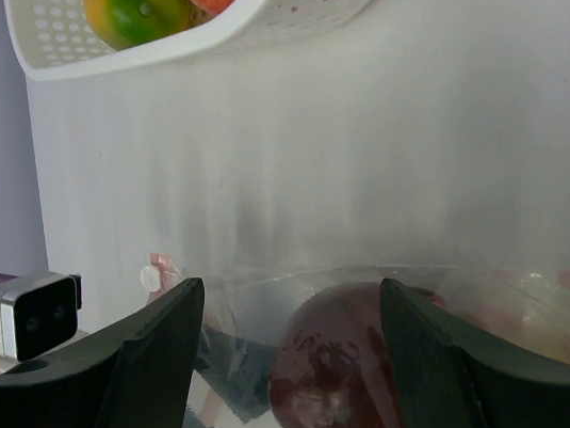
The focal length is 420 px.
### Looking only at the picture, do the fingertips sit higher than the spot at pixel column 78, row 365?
Yes.

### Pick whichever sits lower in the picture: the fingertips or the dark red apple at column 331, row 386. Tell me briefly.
In the picture, the dark red apple at column 331, row 386 appears lower than the fingertips.

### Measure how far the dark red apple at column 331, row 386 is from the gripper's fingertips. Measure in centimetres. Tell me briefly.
The fingertips are 5.0 cm from the dark red apple at column 331, row 386.

